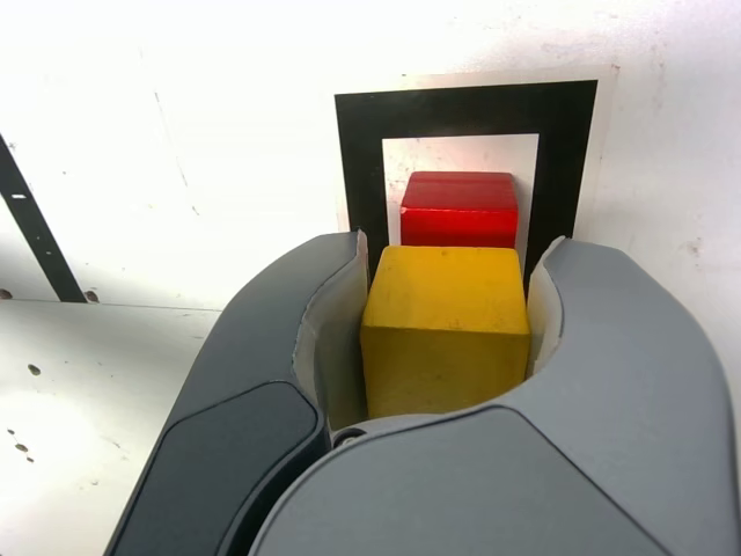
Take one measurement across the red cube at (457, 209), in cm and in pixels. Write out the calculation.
Actual size ≈ 3.9 cm
Edge pixels: (401, 209), (518, 209)
Size in the image = 518 - 401 = 117 px
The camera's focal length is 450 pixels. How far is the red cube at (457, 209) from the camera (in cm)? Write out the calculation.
Distance = focal length · actual size / size in the image = 450 · 3.9 / 117 = 15.0 cm
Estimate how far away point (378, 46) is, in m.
0.167
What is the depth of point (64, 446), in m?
0.368
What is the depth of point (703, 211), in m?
0.177
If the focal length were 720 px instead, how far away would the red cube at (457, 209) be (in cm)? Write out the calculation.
Distance = focal length · actual size / size in the image = 720 · 3.9 / 117 = 24.0 cm
